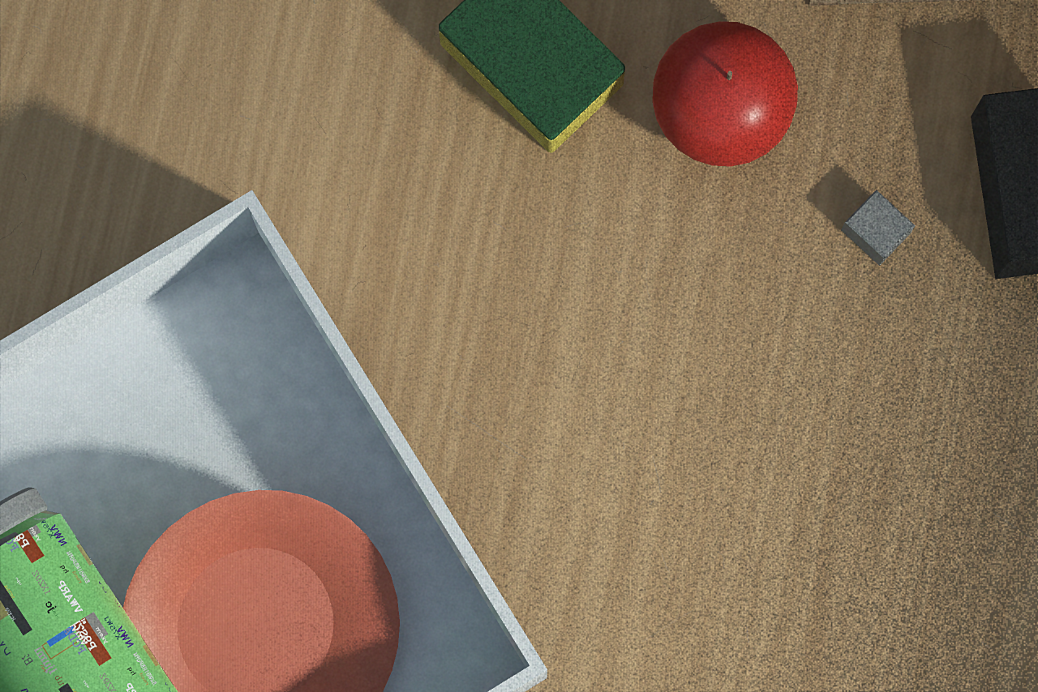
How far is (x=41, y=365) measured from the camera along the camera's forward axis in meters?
1.801

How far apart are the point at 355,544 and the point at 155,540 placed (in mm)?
116

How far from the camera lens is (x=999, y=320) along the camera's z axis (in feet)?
5.926

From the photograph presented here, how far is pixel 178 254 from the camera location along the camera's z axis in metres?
1.750

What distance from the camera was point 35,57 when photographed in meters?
1.832

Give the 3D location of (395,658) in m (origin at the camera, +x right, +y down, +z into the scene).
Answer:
(-0.067, 0.170, 1.775)

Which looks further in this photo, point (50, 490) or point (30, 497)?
point (50, 490)

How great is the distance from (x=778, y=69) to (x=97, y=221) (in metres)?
0.386

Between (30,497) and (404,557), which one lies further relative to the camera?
(404,557)

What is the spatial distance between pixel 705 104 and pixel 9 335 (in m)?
0.405

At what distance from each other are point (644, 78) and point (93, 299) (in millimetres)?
335

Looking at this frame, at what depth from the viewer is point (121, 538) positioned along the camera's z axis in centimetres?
178.5

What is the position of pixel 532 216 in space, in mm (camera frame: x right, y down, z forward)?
(7, -72, 1816)

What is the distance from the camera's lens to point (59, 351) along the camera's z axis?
5.904 feet

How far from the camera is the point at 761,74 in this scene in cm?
175.6

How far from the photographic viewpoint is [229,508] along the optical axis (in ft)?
5.678
